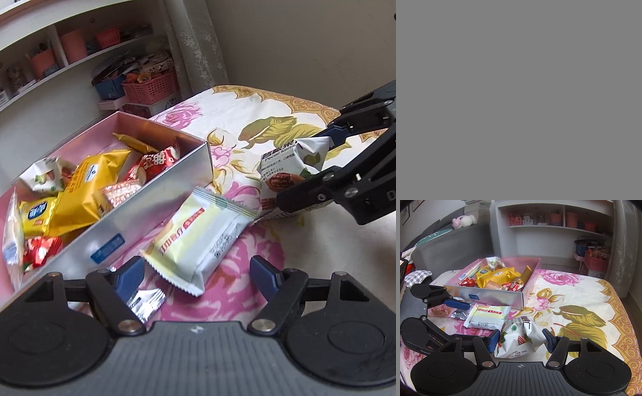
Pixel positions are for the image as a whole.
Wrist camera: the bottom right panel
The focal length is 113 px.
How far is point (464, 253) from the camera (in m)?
0.720
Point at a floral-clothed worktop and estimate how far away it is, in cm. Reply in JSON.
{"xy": [574, 296], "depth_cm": 26.1}
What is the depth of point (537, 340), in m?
0.114
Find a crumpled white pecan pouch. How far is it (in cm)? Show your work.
Location: (521, 335)
Edges: (497, 343), (541, 330)
Apparent span = √((541 − 497)² + (343 − 330)²) = 46 px
Real span ≈ 5.1 cm
Distance = focal length × real span / apparent span = 113 × 5.1 / 46 = 12.5 cm
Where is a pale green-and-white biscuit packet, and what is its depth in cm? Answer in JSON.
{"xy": [487, 316], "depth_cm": 21.5}
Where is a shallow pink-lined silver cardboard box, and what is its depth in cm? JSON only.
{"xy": [497, 296], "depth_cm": 23.2}
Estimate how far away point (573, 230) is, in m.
0.858
